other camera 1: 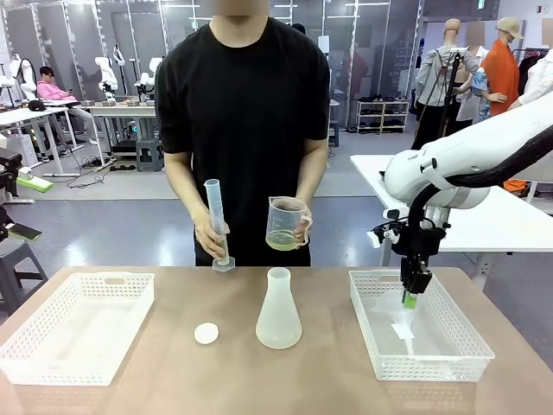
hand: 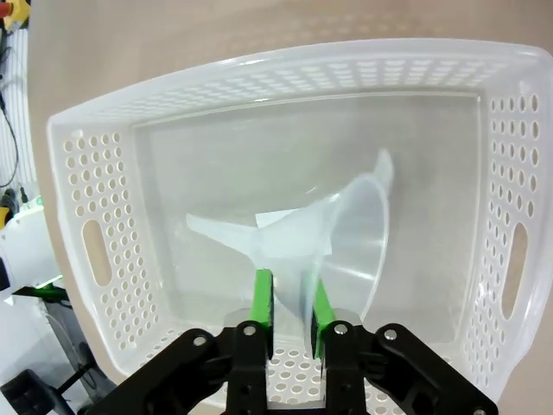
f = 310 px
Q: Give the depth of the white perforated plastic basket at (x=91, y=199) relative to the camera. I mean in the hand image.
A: About 204mm
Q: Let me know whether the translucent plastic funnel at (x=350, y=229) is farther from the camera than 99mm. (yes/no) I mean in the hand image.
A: Yes
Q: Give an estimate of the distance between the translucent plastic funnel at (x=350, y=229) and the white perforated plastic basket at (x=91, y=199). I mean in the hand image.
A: About 188mm
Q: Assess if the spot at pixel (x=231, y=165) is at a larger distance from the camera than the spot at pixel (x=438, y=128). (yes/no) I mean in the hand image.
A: Yes
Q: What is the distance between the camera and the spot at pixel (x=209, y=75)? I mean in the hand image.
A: About 131mm
